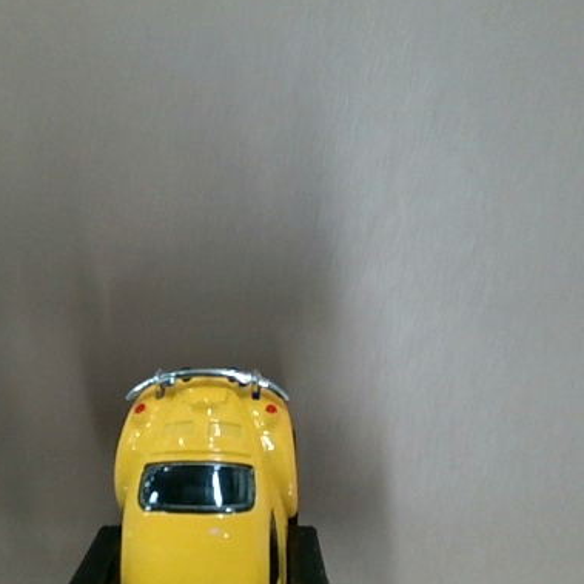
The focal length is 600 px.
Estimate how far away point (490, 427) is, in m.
0.17
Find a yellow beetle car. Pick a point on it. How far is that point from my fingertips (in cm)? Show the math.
Where the fingertips would meet: at (206, 559), depth ≈ 16.4 cm
Yellow beetle car: at (205, 464), depth ≈ 13.6 cm
Ahead = object depth − fingertip depth = 13.6 − 16.4 = -2.8 cm
Right of the fingertips ≈ 0.2 cm
Down from the fingertips ≈ -3.2 cm
Straight-line distance = √(ahead² + right² + down²) = √((-2.8)² + 0.2² + (-3.2)²) = 4.3 cm
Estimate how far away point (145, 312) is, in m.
0.17
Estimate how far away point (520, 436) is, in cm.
17.1
